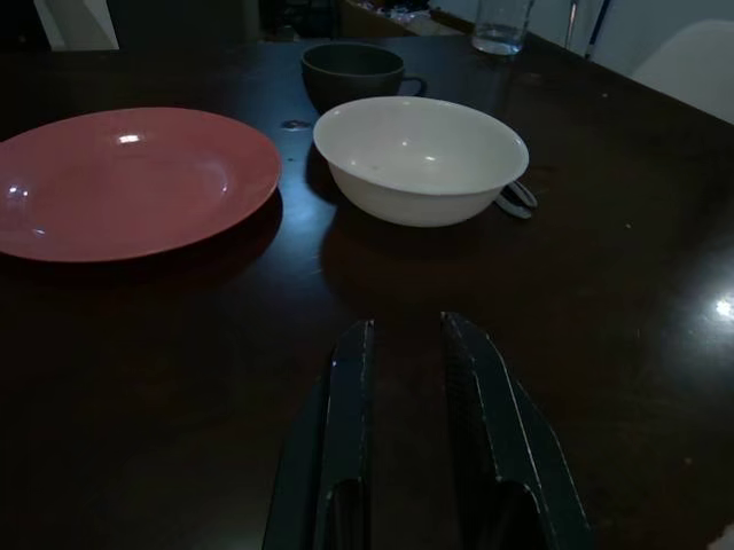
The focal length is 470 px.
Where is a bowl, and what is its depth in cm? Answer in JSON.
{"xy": [419, 160], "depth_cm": 38.8}
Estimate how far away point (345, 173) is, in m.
0.29
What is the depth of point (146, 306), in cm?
26.4
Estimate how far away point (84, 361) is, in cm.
23.3
